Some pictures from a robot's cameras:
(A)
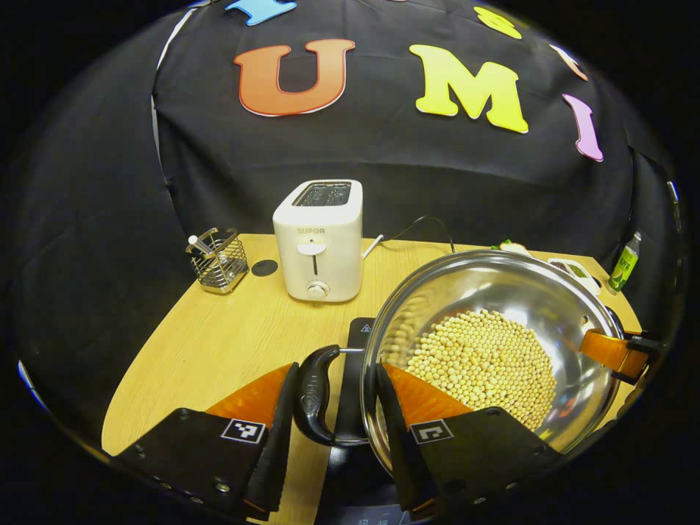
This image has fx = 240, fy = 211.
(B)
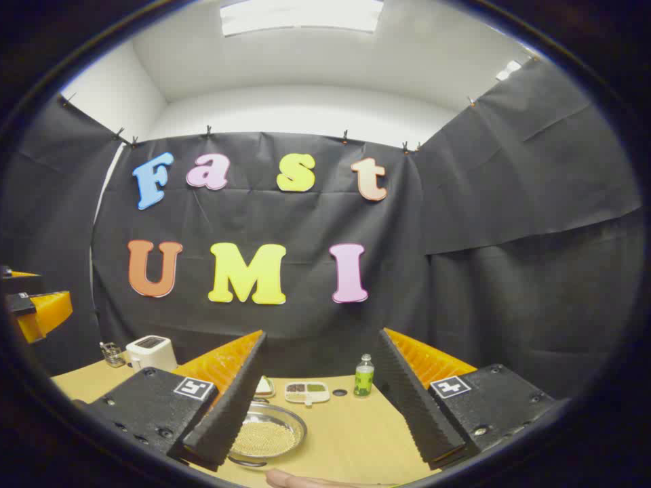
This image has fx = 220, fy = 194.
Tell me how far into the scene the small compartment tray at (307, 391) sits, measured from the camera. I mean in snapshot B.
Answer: 60.9 cm.
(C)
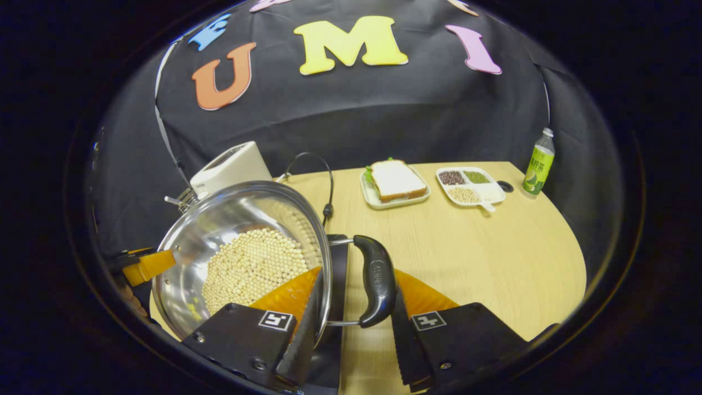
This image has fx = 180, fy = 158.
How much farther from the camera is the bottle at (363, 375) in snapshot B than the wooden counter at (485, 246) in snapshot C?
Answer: 33.4 cm.
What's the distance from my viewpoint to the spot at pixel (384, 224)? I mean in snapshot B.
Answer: 105.2 cm.
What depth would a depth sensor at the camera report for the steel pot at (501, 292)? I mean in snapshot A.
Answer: 22.0 cm.
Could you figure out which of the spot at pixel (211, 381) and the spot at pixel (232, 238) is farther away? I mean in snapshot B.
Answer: The spot at pixel (232, 238).
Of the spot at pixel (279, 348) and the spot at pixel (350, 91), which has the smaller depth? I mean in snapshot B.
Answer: The spot at pixel (279, 348).
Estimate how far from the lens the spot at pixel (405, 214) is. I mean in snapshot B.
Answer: 109.9 cm.
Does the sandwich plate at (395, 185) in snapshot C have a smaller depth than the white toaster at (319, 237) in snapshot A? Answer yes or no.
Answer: No.
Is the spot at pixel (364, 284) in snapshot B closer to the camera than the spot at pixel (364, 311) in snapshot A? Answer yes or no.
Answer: No.
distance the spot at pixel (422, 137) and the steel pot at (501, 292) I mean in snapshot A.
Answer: 45.1 cm.
